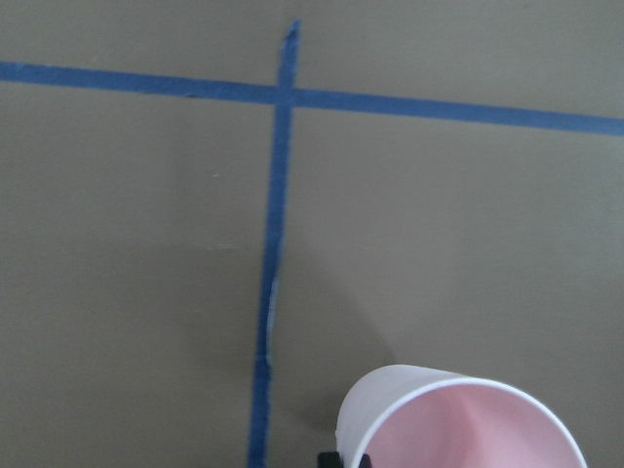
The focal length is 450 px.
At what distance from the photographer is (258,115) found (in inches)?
9.45

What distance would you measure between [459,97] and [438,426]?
0.176 m

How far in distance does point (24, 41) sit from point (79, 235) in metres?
0.103

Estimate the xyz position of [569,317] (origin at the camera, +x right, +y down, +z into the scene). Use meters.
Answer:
(0.144, 0.045, 0.253)

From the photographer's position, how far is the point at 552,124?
0.258 metres

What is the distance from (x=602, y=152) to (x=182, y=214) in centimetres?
23.8

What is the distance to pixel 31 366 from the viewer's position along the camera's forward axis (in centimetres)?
22.2

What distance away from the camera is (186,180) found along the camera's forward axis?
23.4 centimetres

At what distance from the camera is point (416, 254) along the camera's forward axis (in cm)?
24.6

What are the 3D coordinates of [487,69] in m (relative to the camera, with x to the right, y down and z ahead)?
(0.099, -0.094, 0.255)

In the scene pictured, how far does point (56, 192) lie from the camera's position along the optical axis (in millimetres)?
227

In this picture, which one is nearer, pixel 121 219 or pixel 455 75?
pixel 121 219

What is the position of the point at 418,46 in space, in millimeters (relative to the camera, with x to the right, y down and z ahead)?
(59, -106, 252)

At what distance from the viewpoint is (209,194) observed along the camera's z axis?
0.235 metres

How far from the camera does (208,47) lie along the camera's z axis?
23.9cm

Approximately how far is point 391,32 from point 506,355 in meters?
0.188

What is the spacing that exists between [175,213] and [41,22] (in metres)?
0.119

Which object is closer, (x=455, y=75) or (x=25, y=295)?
(x=25, y=295)

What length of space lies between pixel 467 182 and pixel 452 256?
42 millimetres

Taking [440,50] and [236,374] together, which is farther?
[440,50]

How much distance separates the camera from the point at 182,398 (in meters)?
0.229
